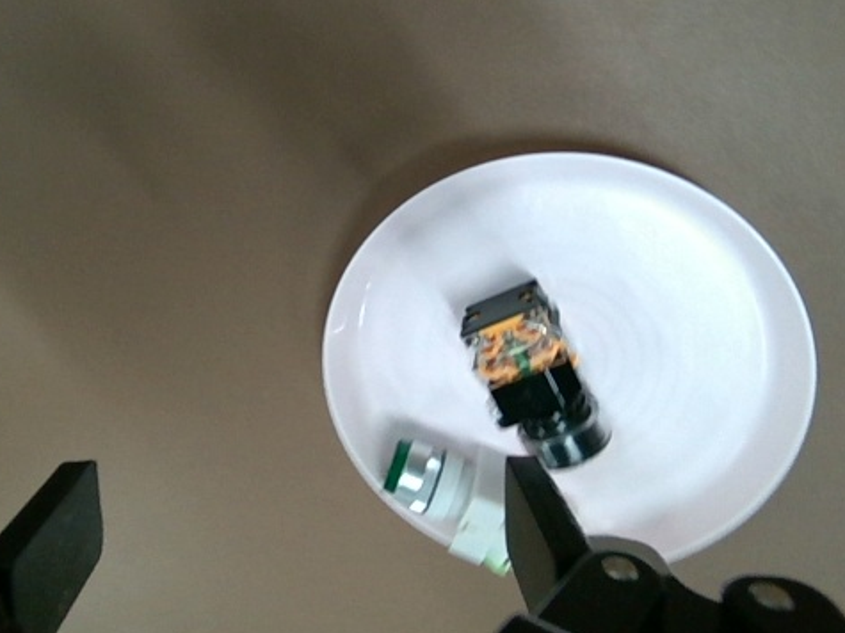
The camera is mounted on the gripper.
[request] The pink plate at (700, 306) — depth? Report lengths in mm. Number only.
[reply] 260
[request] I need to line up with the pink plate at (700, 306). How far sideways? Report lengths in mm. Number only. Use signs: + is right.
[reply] +145
